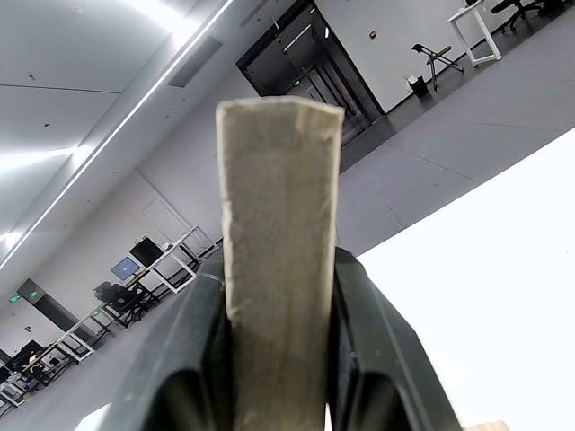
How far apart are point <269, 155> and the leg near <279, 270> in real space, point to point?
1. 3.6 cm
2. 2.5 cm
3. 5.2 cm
2
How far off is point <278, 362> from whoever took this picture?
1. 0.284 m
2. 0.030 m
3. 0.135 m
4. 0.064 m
4
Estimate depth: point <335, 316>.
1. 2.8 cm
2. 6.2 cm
2
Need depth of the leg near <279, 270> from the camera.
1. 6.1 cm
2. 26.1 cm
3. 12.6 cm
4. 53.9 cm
1
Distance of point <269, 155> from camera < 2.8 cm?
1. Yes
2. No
2
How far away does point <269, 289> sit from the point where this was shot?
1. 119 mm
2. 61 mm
2
